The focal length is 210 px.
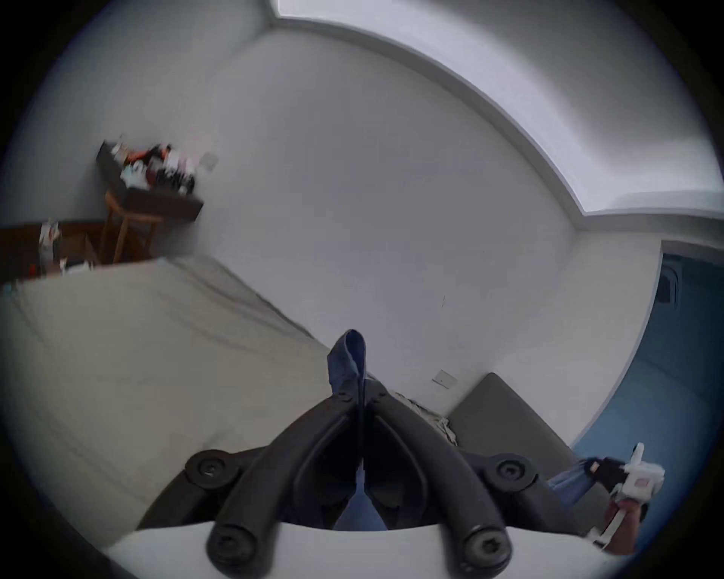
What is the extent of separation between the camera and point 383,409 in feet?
0.274

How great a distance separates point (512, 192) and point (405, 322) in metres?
1.113

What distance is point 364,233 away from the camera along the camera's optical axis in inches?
45.01

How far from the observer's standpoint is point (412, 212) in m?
1.121

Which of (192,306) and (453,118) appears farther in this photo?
(453,118)

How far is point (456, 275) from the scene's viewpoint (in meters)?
1.179

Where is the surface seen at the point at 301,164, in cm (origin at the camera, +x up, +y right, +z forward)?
(73.1, -35.4, 107.1)

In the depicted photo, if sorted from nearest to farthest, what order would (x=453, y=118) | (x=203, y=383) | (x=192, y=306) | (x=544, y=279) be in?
(x=203, y=383)
(x=192, y=306)
(x=453, y=118)
(x=544, y=279)

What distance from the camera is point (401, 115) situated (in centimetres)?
101.0

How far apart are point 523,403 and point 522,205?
123.1cm

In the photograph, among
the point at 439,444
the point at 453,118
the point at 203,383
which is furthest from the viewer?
the point at 453,118

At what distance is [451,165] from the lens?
1066 mm

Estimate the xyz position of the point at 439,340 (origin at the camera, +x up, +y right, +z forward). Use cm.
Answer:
(-31.1, 47.4, 125.0)

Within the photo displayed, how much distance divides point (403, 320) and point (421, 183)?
31.41 inches

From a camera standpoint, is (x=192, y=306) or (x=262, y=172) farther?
(x=262, y=172)

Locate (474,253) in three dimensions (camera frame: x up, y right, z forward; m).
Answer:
(0.218, 0.668, 1.155)

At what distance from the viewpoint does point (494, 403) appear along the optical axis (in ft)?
3.433

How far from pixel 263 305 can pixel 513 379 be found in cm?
162.3

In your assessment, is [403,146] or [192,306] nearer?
[192,306]

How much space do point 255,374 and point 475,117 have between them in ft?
6.198

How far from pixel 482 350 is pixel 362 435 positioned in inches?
57.64

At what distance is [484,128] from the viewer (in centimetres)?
100.4

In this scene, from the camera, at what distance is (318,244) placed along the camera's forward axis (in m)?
1.153
